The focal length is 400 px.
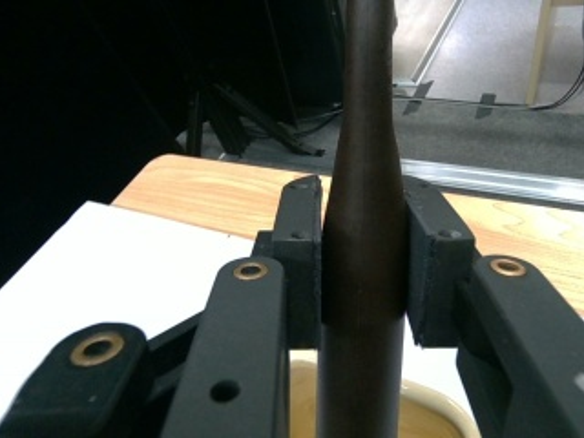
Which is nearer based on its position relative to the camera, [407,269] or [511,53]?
[407,269]

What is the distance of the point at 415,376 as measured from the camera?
23.2cm

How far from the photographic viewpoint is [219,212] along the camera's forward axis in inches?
16.05

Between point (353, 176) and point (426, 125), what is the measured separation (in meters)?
1.41

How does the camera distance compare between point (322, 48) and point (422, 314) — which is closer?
point (422, 314)

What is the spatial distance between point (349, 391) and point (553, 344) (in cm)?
5.0

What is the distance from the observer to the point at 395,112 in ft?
4.84

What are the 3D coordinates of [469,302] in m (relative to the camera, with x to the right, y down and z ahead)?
(0.034, 0.016, 0.073)

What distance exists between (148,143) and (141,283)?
999mm

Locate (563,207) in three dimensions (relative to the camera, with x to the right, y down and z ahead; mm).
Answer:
(730, -32, 1001)

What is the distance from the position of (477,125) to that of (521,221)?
3.764 ft

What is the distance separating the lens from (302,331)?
8.3 centimetres

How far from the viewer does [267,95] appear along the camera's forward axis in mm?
1342

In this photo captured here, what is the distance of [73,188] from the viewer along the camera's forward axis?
1.06 meters

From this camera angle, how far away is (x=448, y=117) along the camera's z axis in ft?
4.49

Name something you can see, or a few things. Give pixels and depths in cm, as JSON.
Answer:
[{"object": "handle", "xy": [365, 137], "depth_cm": 8.7}]

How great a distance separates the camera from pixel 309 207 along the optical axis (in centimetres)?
9.6

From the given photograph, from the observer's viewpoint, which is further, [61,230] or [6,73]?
[6,73]
